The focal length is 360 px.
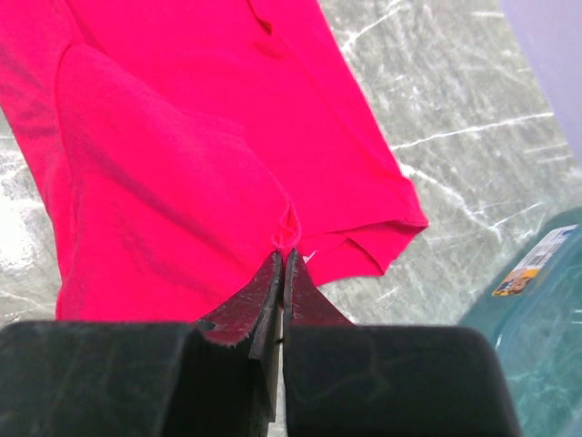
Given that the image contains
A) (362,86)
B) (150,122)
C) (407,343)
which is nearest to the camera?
(407,343)

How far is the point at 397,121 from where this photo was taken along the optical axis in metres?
0.387

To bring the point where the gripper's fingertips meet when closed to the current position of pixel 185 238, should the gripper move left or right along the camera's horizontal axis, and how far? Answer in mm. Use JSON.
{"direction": "left", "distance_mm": 74}

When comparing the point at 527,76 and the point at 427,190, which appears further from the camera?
the point at 527,76

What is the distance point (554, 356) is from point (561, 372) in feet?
0.073

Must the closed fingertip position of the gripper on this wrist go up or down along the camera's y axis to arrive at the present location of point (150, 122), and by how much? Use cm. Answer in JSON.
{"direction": "up", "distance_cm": 8.3}

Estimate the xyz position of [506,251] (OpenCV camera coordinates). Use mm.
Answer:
(248, 42, 422)

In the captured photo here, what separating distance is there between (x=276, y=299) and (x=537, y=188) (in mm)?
480

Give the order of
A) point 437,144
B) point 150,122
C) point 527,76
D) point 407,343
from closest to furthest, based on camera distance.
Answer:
point 407,343
point 150,122
point 437,144
point 527,76

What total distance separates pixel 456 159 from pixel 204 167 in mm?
299

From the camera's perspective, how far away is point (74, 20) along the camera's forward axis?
27.3 centimetres

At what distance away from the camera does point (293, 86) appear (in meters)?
0.337

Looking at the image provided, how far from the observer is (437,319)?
0.372m

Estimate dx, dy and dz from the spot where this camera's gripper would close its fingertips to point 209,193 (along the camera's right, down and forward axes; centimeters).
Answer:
(-5.5, -3.4, 9.6)

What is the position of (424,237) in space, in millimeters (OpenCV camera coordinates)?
(134, 22, 379)

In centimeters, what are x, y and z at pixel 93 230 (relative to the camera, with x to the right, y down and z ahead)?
(-14.4, 1.0, 25.0)

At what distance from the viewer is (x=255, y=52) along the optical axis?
32.7 centimetres

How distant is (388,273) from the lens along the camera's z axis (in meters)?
0.357

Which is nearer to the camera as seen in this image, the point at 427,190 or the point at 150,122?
the point at 150,122

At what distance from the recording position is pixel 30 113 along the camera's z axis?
25.2 cm

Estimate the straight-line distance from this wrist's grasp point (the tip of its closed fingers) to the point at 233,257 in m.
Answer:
0.105

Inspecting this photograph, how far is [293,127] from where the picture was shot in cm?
33.1

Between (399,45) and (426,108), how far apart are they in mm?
77

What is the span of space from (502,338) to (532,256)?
0.140 m

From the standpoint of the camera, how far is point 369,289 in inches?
13.66

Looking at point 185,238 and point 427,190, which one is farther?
point 427,190

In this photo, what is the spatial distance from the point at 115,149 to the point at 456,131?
0.361m
